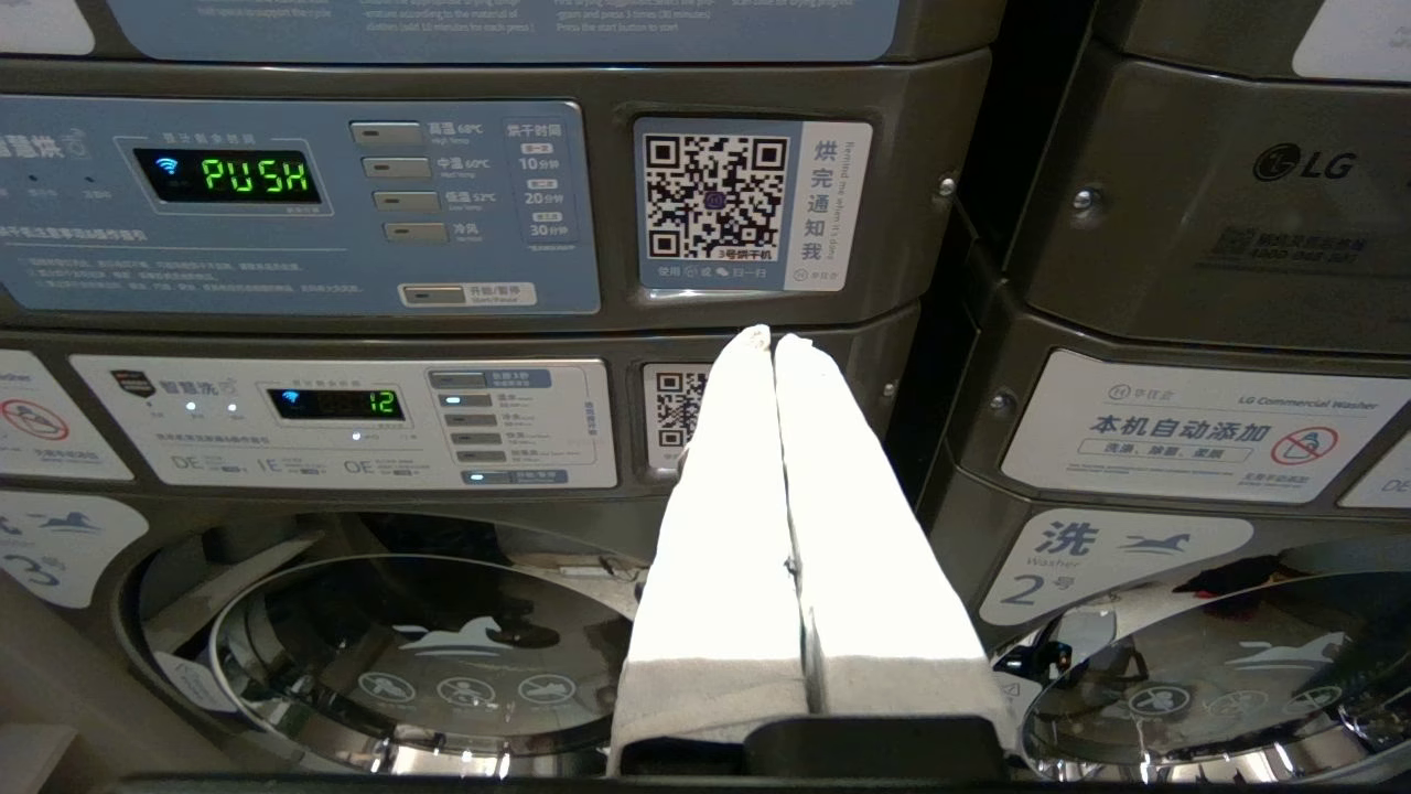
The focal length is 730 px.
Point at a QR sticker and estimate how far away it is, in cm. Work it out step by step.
Position in the image: (712, 172)
Edges: (646, 196), (784, 198)
Size in pixels = sqrt((784 - 646)^2 + (198 - 196)^2) = 138 px
True size: about 6.1 cm
Distance from the camera = focal length * true size / size in pixels = 730 * 6.1 / 138 = 32.3 cm
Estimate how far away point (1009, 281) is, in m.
0.406
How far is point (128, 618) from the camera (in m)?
0.595
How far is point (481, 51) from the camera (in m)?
0.270
